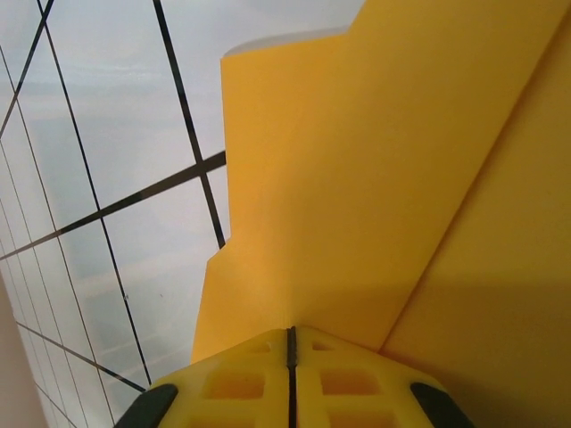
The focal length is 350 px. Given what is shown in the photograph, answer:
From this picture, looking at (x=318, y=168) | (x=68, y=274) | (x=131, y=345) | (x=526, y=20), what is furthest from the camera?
(x=68, y=274)

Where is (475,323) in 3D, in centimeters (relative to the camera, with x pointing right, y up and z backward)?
(3.4, -1.9, -6.1)

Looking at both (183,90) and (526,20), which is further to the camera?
(183,90)

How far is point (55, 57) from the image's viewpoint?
0.174 meters

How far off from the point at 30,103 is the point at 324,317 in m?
0.242

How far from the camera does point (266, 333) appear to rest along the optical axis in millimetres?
85

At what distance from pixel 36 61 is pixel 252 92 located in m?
0.183

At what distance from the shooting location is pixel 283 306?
0.299ft

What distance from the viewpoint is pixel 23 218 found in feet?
1.054

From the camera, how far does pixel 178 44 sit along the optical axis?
103mm

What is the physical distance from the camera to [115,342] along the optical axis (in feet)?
0.691

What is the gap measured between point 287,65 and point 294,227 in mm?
36

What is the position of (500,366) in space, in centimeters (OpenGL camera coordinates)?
(3.7, -2.6, -6.1)

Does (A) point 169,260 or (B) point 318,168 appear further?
(A) point 169,260

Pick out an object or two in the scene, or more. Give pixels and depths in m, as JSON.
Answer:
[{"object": "folded orange-yellow paper sheet", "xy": [375, 178], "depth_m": 0.066}]

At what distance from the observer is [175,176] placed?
0.394 ft

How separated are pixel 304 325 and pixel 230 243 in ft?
0.105

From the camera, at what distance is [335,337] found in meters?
0.084
